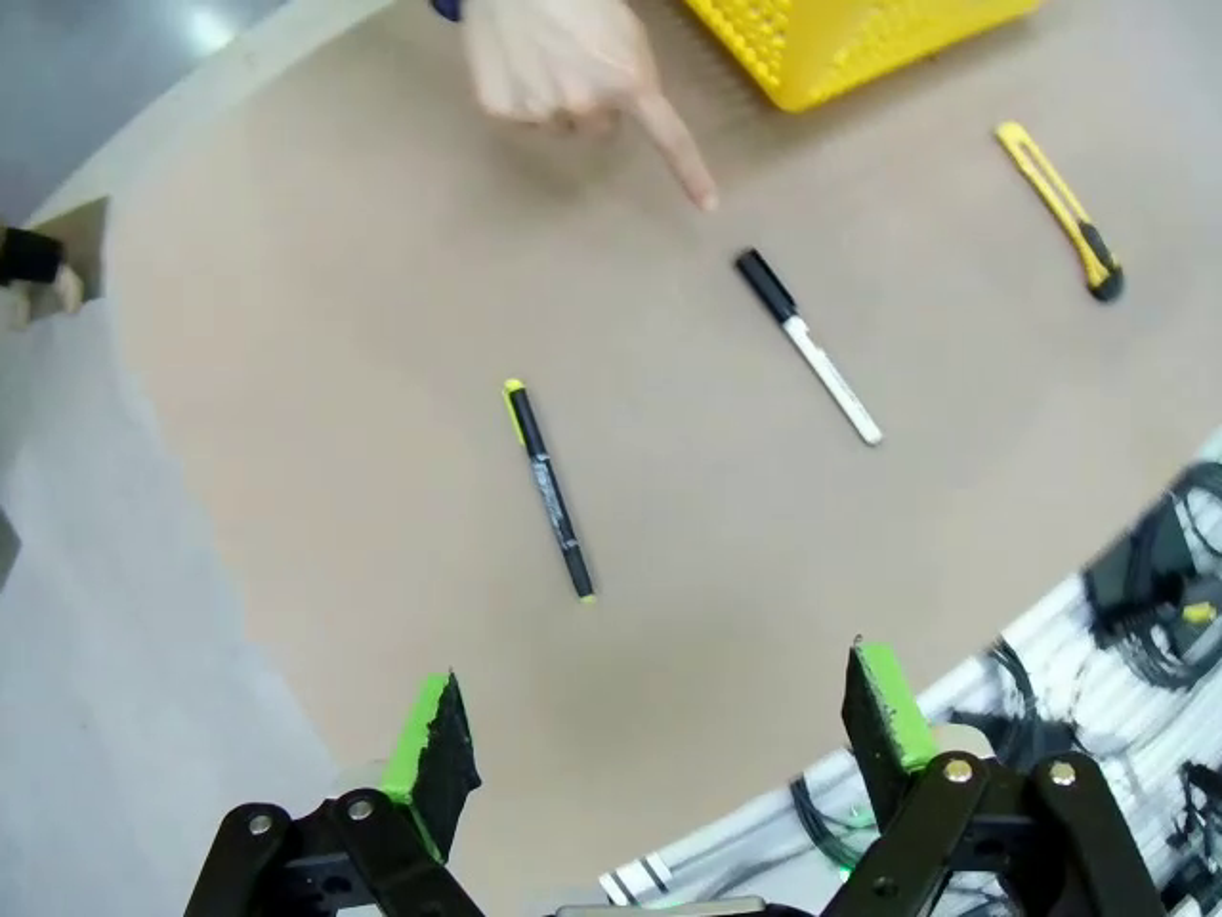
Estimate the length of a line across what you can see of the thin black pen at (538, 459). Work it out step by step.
Physical span ~ 13.4 cm
Opposite edges: (511, 381), (587, 599)
Span in pixels = sqrt((587 - 511)**2 + (599 - 381)**2) = 231 px
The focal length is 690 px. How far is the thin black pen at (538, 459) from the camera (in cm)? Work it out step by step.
Distance from the camera = focal length * physical span / span in pixels = 690 * 13.4 / 231 = 40.0 cm
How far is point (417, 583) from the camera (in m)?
0.405
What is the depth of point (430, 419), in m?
0.407
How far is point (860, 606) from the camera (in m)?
0.394
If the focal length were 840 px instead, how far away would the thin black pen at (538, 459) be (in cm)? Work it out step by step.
Distance from the camera = focal length * physical span / span in pixels = 840 * 13.4 / 231 = 48.7 cm
